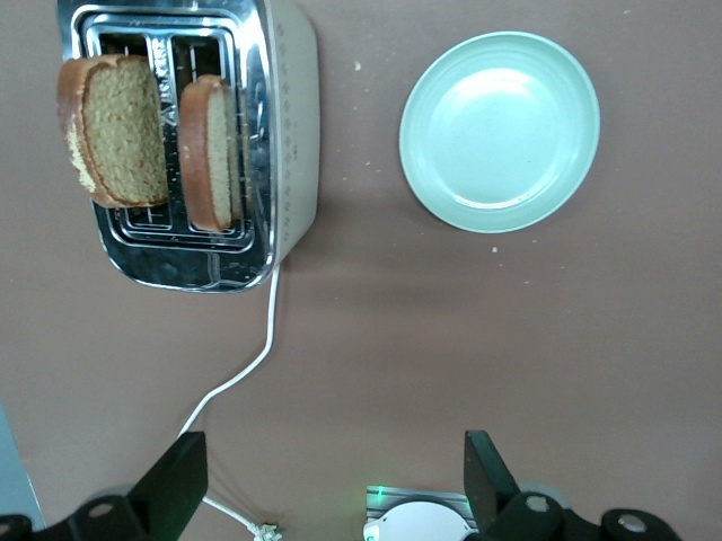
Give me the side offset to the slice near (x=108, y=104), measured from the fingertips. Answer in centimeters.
16.2 to the left
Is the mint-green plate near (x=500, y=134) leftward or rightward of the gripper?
right
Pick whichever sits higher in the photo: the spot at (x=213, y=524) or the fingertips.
the fingertips
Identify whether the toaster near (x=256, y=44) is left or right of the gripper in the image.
left
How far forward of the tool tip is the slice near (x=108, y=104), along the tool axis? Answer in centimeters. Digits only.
14.2
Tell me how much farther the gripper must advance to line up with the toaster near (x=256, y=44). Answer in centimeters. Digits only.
14.9
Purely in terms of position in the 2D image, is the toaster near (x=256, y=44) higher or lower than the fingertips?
higher
